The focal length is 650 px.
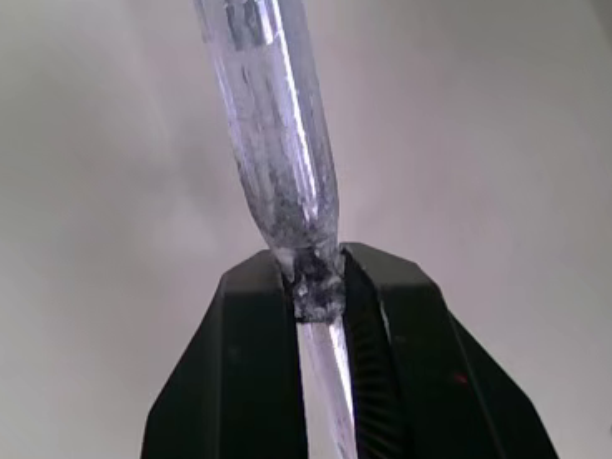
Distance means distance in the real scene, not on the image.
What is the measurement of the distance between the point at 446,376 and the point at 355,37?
52 millimetres

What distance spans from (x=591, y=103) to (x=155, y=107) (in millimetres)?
68

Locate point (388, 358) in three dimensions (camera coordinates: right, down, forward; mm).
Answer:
(9, 14, 71)

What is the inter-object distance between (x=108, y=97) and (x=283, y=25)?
32 mm

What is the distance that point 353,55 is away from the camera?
0.320ft

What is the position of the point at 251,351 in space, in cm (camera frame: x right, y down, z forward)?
(-0.6, 1.3, 6.9)

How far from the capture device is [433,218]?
0.110 meters

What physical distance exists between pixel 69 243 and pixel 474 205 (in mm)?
69

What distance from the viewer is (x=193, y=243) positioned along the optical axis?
0.357ft

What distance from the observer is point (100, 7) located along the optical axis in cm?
9.3

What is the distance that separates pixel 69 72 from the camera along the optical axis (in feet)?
0.319

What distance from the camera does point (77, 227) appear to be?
0.352ft

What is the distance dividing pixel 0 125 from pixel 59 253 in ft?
0.077

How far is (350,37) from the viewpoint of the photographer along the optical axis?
0.316 ft

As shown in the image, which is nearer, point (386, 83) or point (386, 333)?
point (386, 333)

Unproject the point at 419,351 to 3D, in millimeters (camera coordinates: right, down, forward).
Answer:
(12, 13, 71)

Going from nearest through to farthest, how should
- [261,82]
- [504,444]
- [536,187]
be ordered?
1. [504,444]
2. [261,82]
3. [536,187]

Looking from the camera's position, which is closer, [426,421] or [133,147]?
[426,421]

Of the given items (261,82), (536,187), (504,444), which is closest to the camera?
(504,444)

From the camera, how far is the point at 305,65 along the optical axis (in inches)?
3.44

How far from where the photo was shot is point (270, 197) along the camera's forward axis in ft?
0.299

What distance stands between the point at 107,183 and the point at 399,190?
0.157 ft
